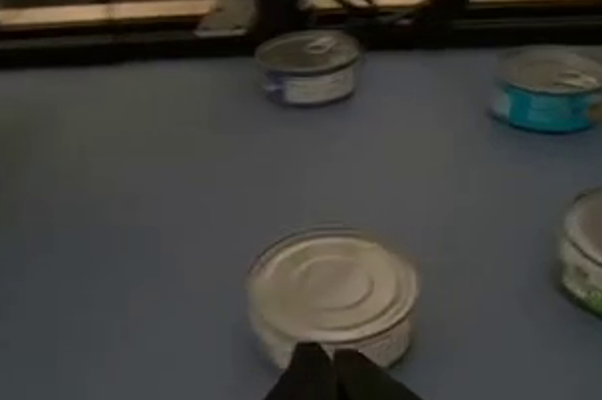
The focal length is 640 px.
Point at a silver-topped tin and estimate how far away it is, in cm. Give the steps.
Location: (335, 296)
Edges: (248, 300), (418, 296)
Size in the image = sqrt((418 - 248)^2 + (300 - 296)^2) = 170 px
Physical size: about 8.1 cm
Depth = focal length * physical size / size in the image = 640 * 8.1 / 170 = 30.5 cm
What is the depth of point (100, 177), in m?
0.470
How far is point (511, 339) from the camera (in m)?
0.319
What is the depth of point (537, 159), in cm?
44.3
